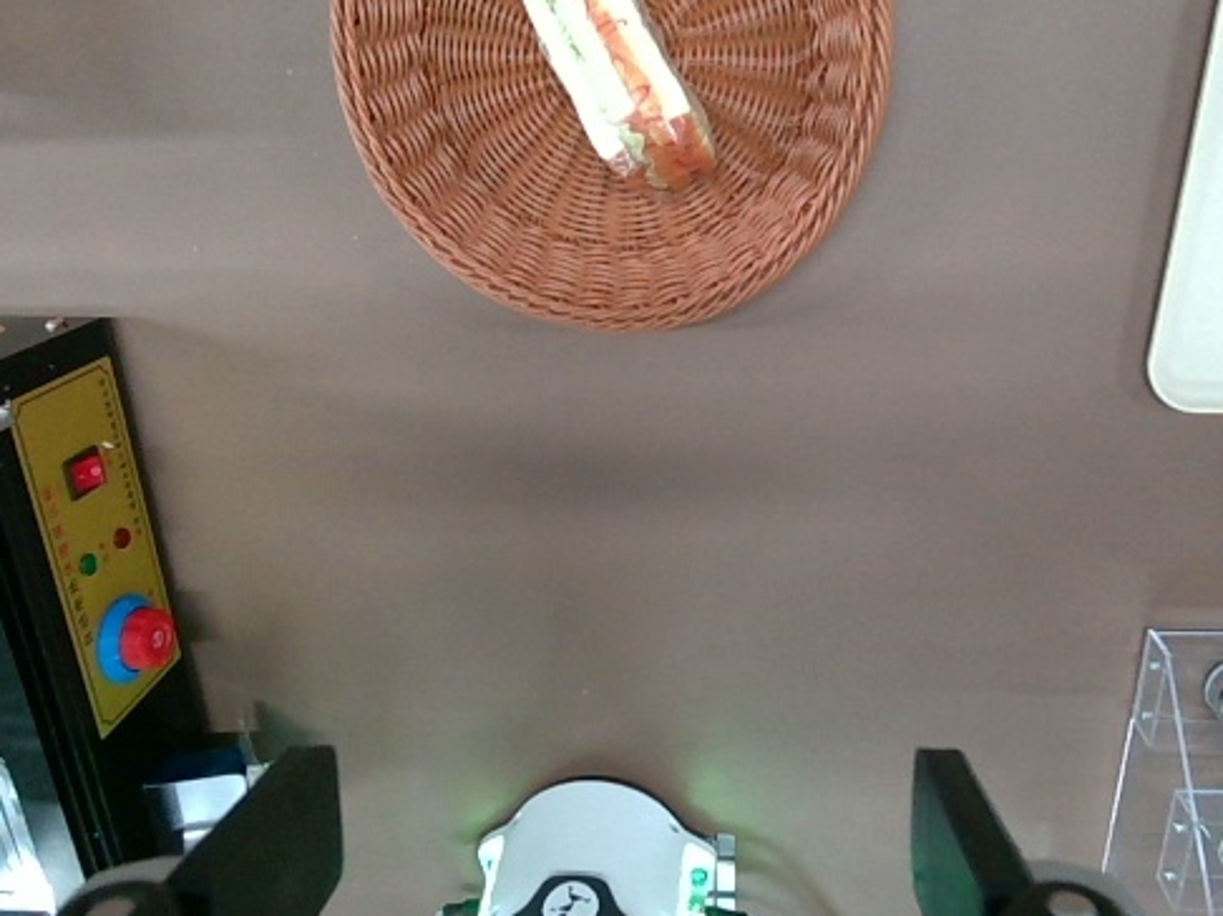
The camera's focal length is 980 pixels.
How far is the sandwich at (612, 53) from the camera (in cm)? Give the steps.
Real span ≈ 5.1 cm
Edge pixels: (562, 82), (654, 30)
Span in pixels = sqrt((654 - 562)^2 + (82 - 30)^2) = 106 px
Depth = focal length * real span / span in pixels = 980 * 5.1 / 106 = 47.2 cm
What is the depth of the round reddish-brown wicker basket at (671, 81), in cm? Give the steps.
Real span ≈ 28.7 cm
Edge pixels: (340, 81), (887, 81)
Span in pixels = 887 - 340 = 547 px
Depth = focal length * real span / span in pixels = 980 * 28.7 / 547 = 51.4 cm
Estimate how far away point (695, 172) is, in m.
0.540
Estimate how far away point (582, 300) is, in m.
0.561
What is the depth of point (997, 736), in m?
0.717
